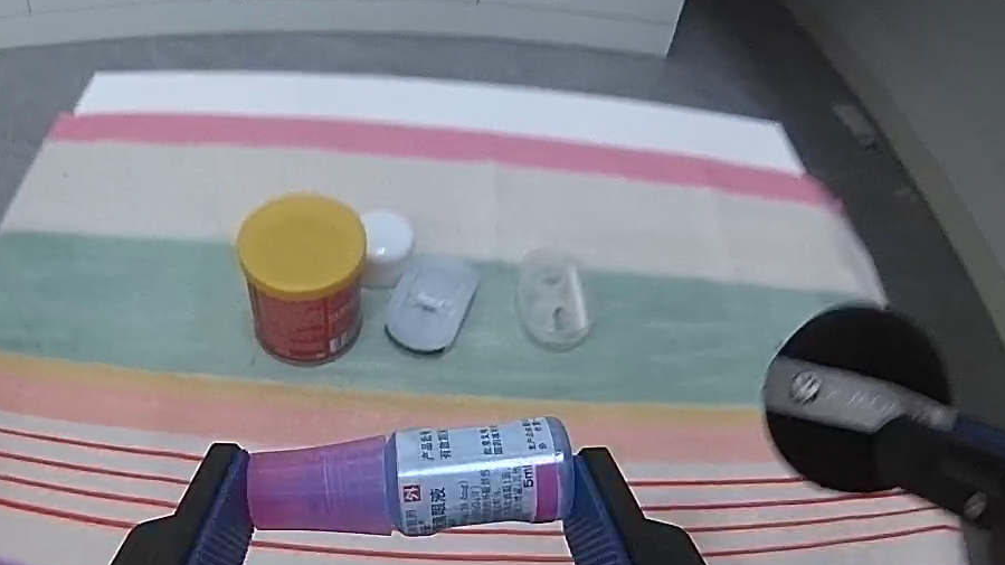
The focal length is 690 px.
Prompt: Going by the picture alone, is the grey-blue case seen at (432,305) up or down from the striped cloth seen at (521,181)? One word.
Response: down

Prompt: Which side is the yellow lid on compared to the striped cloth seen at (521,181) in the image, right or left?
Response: left

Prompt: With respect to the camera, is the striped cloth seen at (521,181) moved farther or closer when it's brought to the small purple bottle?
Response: closer

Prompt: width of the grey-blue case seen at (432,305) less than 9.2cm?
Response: yes

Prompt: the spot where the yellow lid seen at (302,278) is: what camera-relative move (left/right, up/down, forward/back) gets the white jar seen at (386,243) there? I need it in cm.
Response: left by 3.4cm, then down by 1.8cm, then back by 6.3cm

